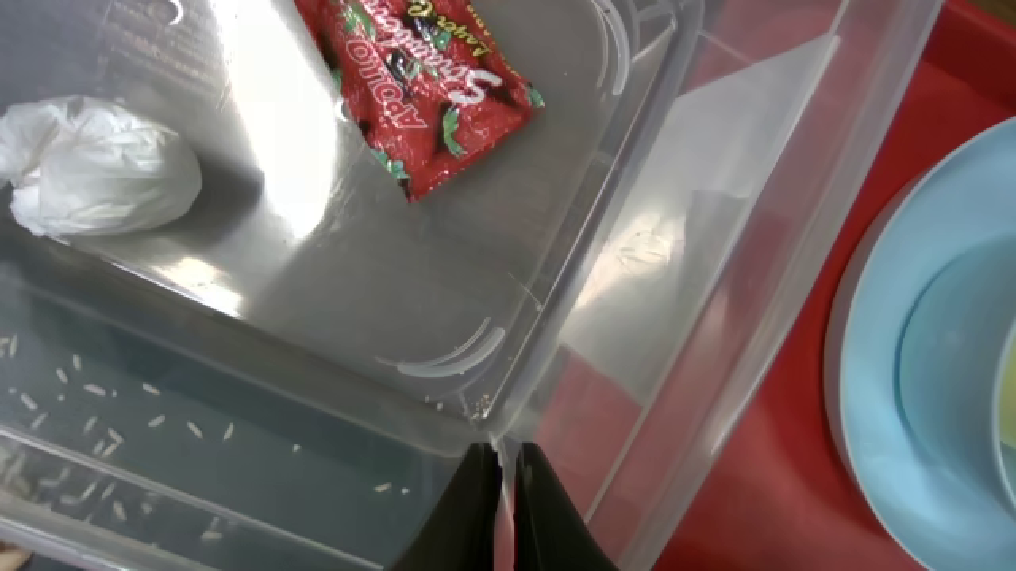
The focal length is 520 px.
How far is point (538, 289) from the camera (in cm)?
18.1
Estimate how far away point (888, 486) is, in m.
0.193
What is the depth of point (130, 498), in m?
0.171
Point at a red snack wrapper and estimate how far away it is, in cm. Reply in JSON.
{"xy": [421, 80], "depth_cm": 15.8}
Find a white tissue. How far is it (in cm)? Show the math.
Location: (105, 167)
Edges: (86, 96), (110, 234)
Apparent size = sqrt((110 - 86)^2 + (234 - 96)^2) = 140 px
True size ≈ 3.6 cm
Depth = focal length * true size / apparent size = 520 * 3.6 / 140 = 13.4 cm
